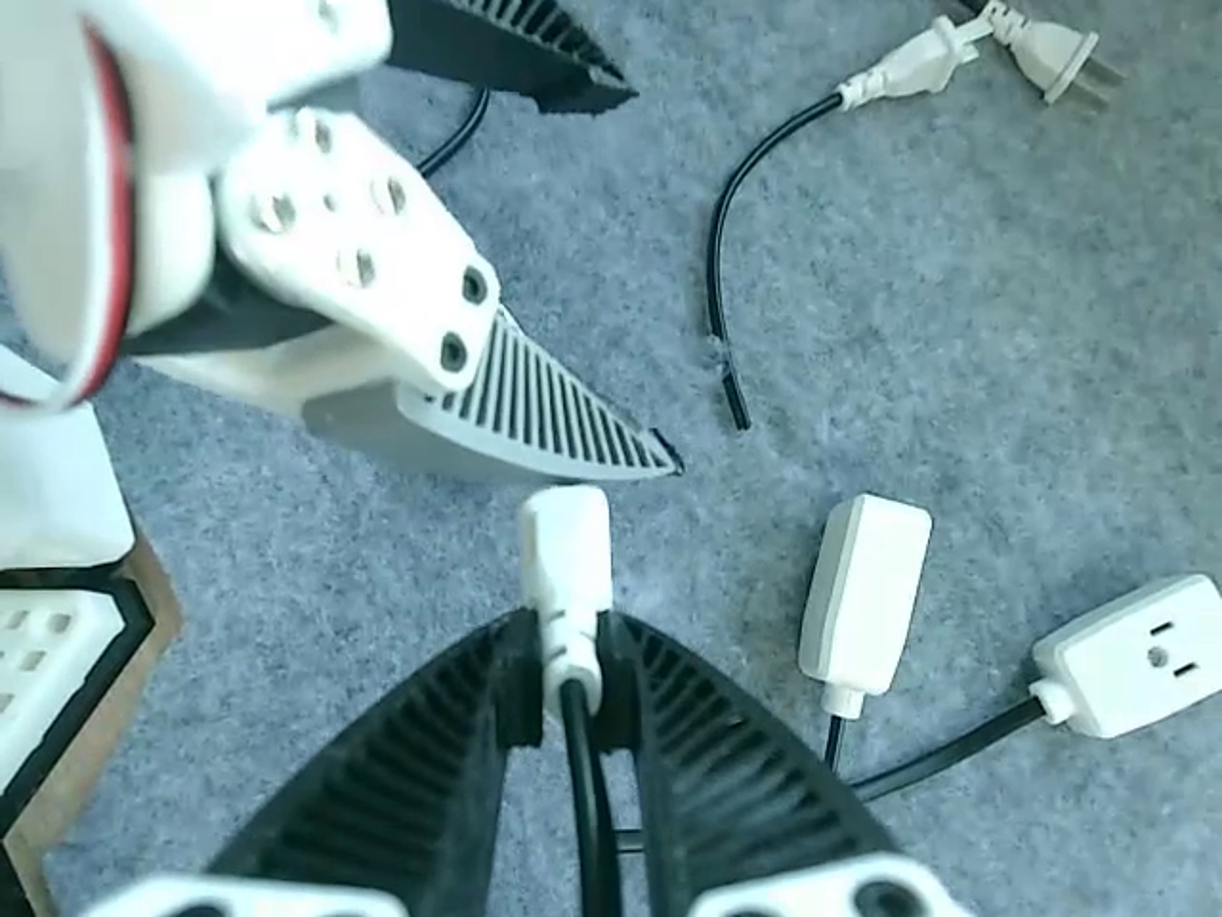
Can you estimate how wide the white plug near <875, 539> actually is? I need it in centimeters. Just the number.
2.6
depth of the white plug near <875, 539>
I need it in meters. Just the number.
0.220
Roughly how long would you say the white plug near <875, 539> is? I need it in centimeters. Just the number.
5.7
